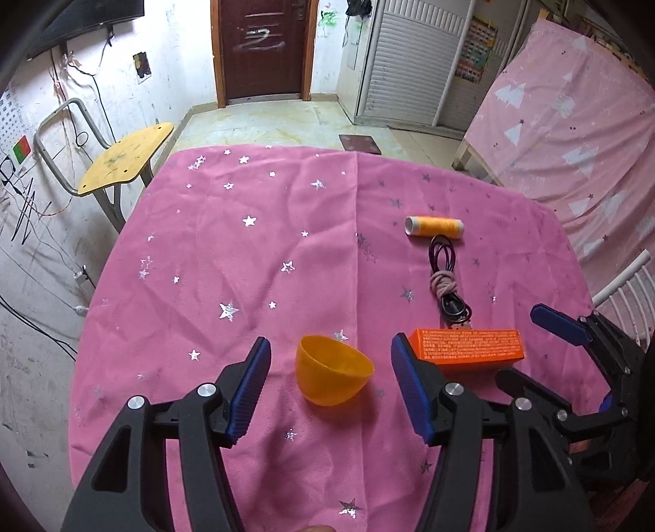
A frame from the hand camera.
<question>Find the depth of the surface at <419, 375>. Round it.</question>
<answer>3 in</answer>
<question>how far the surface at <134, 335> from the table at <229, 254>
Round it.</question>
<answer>4 in</answer>
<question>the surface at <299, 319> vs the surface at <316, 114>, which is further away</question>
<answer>the surface at <316, 114></answer>
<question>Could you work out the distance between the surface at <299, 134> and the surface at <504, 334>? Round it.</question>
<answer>73 in</answer>
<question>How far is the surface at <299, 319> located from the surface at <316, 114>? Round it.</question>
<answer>86 in</answer>
